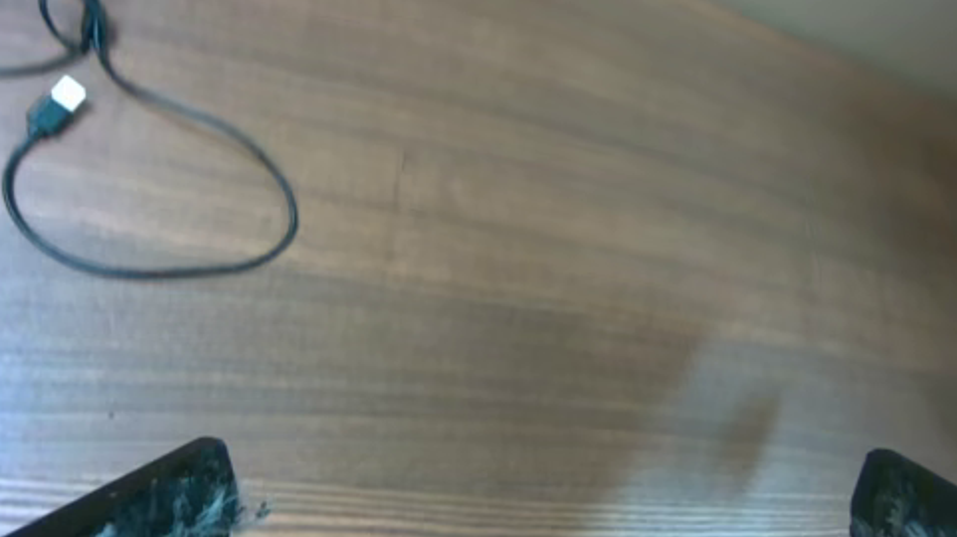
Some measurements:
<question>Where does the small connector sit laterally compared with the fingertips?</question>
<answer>26.9 cm to the left.</answer>
